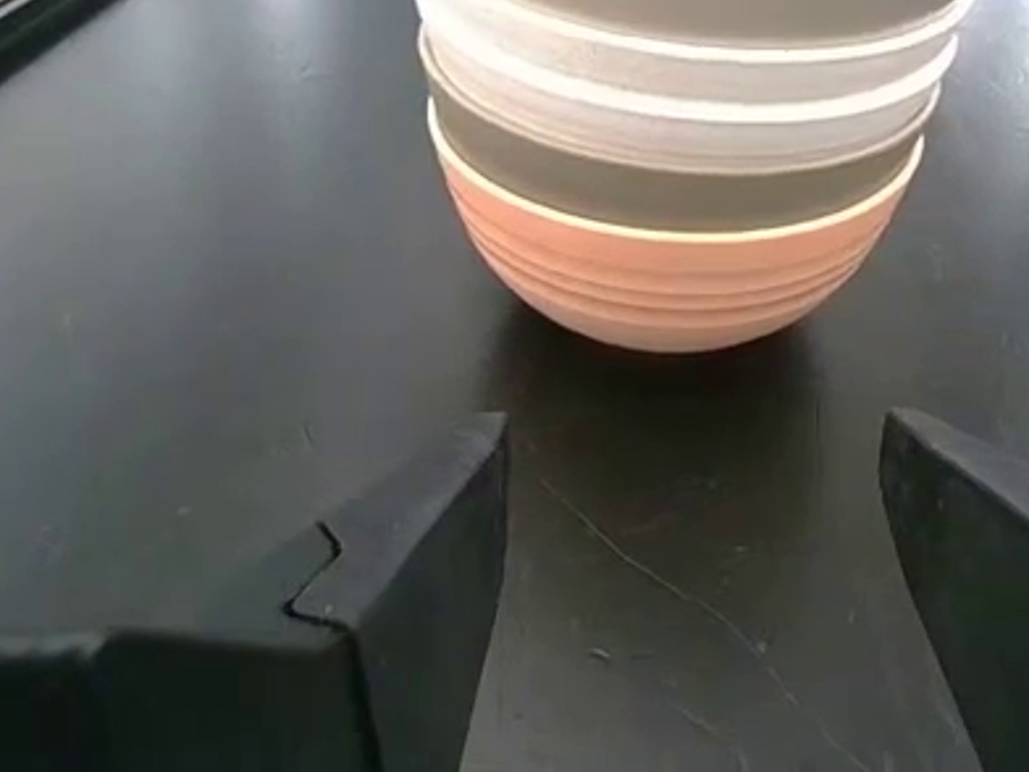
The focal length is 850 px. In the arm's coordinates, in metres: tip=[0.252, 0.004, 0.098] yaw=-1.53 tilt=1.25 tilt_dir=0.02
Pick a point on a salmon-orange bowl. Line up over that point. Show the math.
Salmon-orange bowl: at (660, 290)
Going straight down, the gripper lands: below the picture
Gap right in the picture ≈ 0.001 m
Gap up in the picture ≈ 0.102 m
Picture right, in the arm's axes = (cos(yaw), sin(yaw)) = (cos(-1.53), sin(-1.53)) = (0.041, -0.999)
Picture up, in the arm's axes = (-sin(yaw), cos(yaw)) = (0.999, 0.041)
Move = gap right × picture right + gap up × picture up = 0.001 × (0.041, -0.999) + 0.102 × (0.999, 0.041) = (0.102, 0.003) m
Target = tip + move = (0.252, 0.004) + (0.102, 0.003) = (0.354, 0.007) m
Distance to move = √(0.102² + 0.003²) = 0.102 m
Lined up already (within 0.02 m)? 0.102 ≥ 0.02, so no
